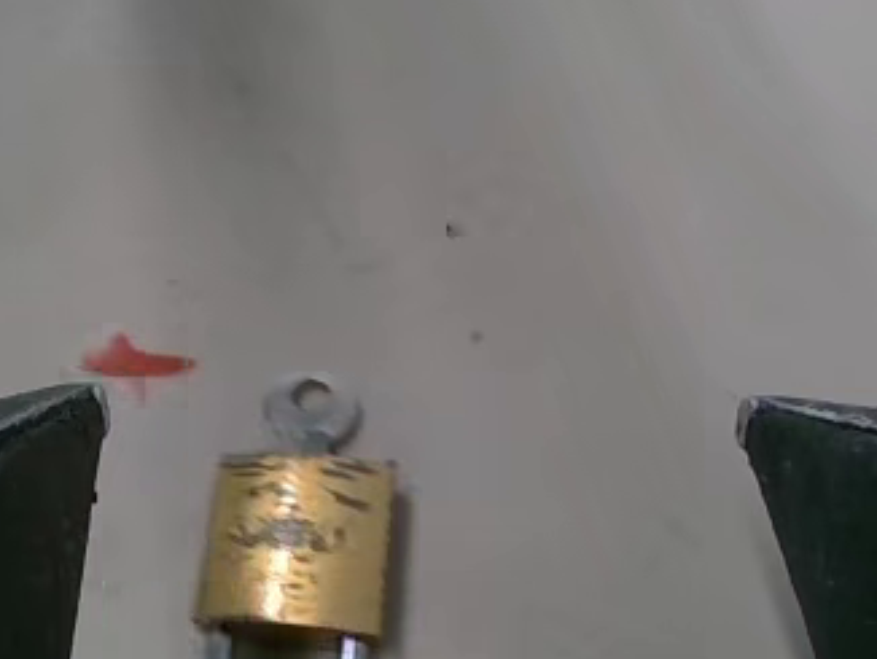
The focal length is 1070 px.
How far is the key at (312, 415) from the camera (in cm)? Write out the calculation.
Real size ≈ 1.2 cm
Endpoints: (262, 415), (361, 415)
Size in the image = 361 - 262 = 99 px
Depth = focal length × real size / size in the image = 1070 × 1.2 / 99 = 13.0 cm
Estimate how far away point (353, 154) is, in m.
0.155
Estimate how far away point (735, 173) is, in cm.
14.7
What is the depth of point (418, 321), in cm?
13.9
